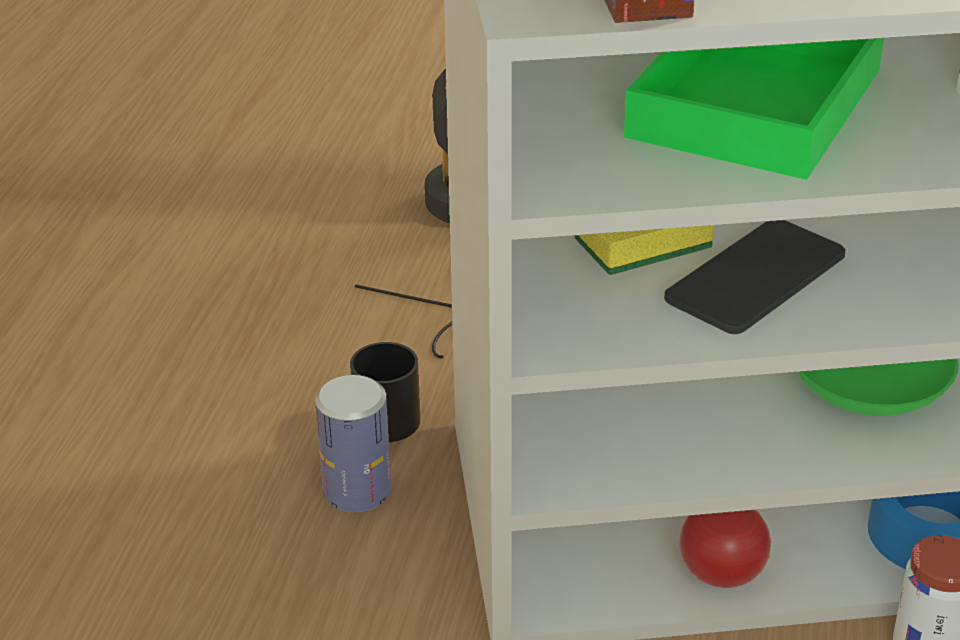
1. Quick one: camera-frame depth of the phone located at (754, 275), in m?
1.4 m
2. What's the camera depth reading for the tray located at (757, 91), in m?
1.3 m
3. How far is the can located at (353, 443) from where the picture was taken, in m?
1.5 m
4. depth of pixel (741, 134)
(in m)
1.2 m
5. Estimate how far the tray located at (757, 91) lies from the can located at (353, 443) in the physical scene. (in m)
0.5 m
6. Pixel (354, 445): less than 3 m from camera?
yes
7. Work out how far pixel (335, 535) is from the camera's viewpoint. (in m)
1.6 m
